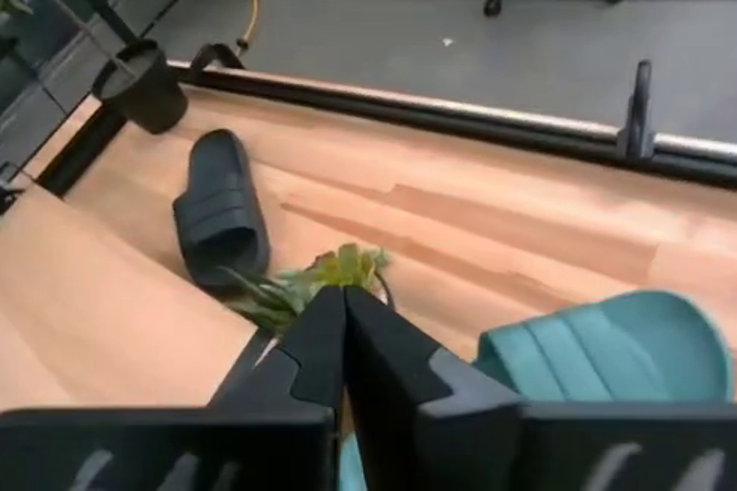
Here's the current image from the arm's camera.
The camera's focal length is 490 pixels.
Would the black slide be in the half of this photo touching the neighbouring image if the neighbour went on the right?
no

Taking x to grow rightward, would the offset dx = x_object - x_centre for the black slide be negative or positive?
negative

